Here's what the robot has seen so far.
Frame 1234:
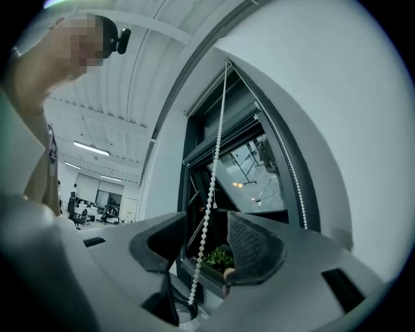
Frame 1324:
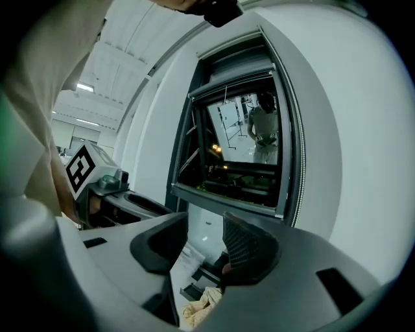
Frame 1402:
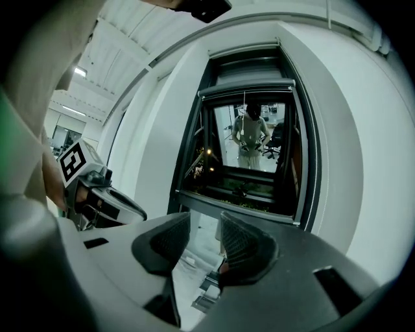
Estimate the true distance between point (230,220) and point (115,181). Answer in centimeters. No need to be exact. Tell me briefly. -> Roughly 143 cm in a straight line.
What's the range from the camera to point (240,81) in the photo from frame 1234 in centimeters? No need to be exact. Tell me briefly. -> Depth: 75 cm.
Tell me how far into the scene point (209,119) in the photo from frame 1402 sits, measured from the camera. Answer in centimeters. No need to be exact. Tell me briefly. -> Estimated at 87 cm.
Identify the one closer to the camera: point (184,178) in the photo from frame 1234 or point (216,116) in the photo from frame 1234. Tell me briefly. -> Should be point (184,178) in the photo from frame 1234.
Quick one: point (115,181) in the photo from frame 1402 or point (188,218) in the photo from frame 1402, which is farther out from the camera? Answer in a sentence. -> It would be point (115,181) in the photo from frame 1402.
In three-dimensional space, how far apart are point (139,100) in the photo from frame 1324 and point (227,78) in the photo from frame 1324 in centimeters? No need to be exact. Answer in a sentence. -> I'd say 235 cm.
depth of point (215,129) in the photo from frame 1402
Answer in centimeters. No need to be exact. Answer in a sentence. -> It's about 103 cm away.
